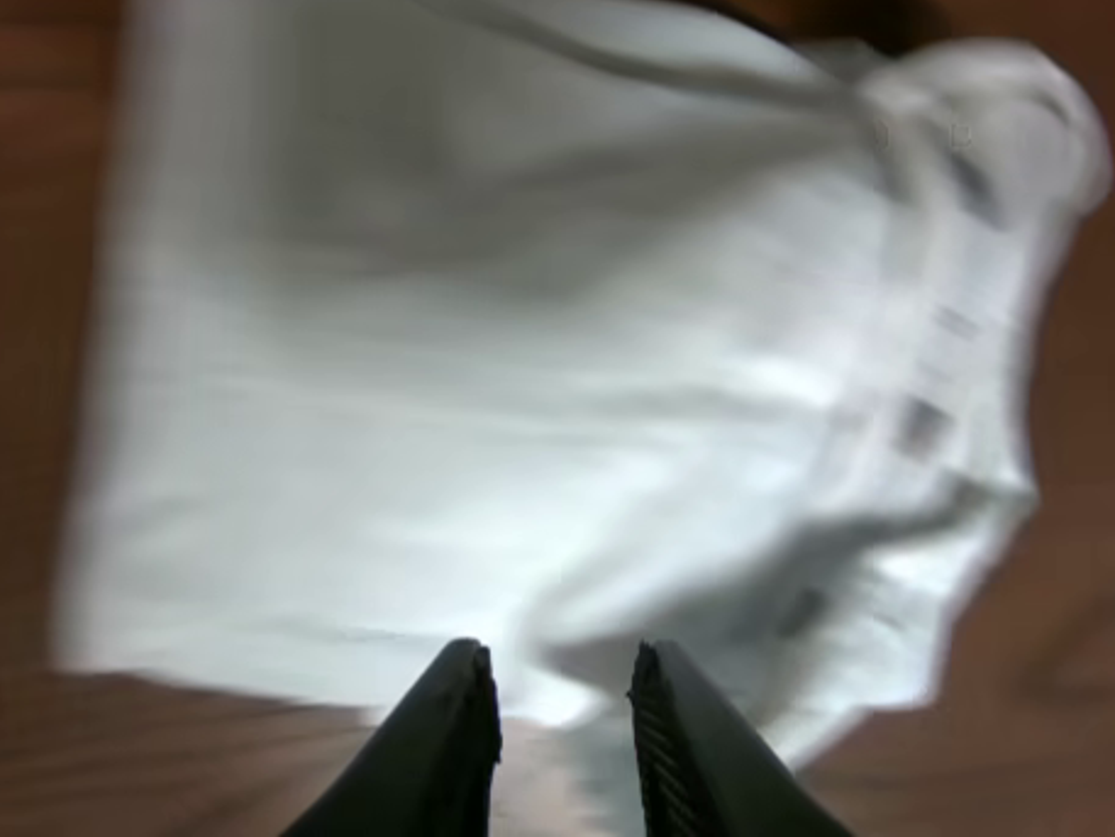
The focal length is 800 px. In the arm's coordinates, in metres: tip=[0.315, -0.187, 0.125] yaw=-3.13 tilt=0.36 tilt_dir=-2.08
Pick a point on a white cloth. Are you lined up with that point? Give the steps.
White cloth: pixel (579, 272)
Spot straight below the gripper: (477, 451)
Gap right in the image ≈ 0.029 m
Gap up in the image ≈ 0.050 m
Image right, in the arm's axes = (cos(yaw), sin(yaw)) = (cos(-3.13), sin(-3.13)) = (-1.000, -0.012)
Image up, in the arm's axes = (-sin(yaw), cos(yaw)) = (0.012, -1.000)
Move = gap right × image right + gap up × image up = 0.029 × (-1.000, -0.012) + 0.050 × (0.012, -1.000) = (-0.028, -0.050) m
New position = tip + move = (0.315, -0.187) + (-0.028, -0.050) = (0.287, -0.237) m
Distance to move = √((-0.028)² + (-0.050)²) = 0.057 m
Lined up (within 0.02 m)? 0.057 ≥ 0.02, so no
